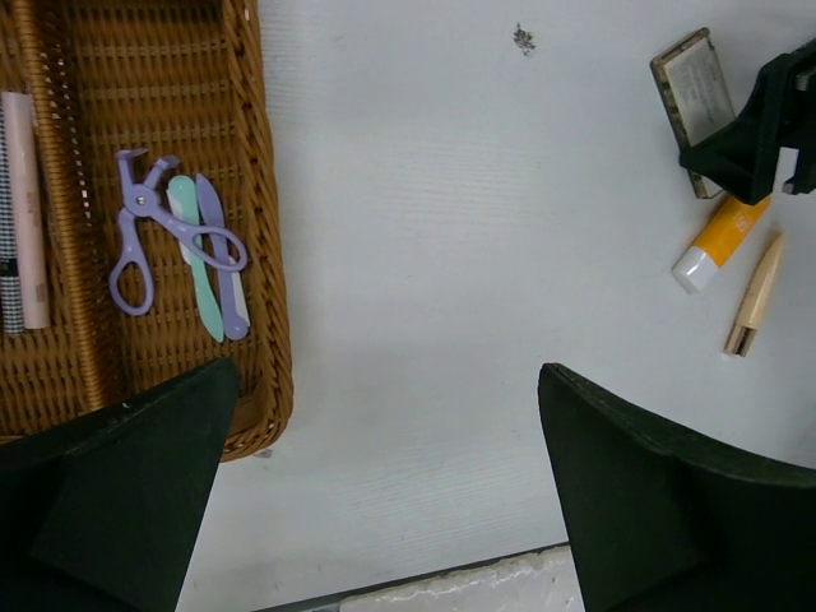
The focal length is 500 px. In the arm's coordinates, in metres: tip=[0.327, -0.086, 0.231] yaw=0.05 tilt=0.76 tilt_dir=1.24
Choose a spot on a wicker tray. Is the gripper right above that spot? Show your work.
Wicker tray: pixel (162, 77)
Going straight down, the gripper lands at: (297, 283)
Gap right in the picture ≈ -0.075 m
Gap up in the picture ≈ 0.126 m
Picture right, in the arm's axes = (cos(yaw), sin(yaw)) = (cos(0.05), sin(0.05)) = (0.999, 0.050)
Picture up, in the arm's axes = (-sin(yaw), cos(yaw)) = (-0.050, 0.999)
Move = gap right * picture right + gap up * picture up = -0.075 * (0.999, 0.050) + 0.126 * (-0.050, 0.999) = (-0.081, 0.122) m
Target = tip + move = (0.327, -0.086) + (-0.081, 0.122) = (0.246, 0.036) m
Length of the move = sqrt((-0.081)^2 + 0.122^2) = 0.146 m
Lined up (within 0.02 m)? 0.146 >= 0.02, so no
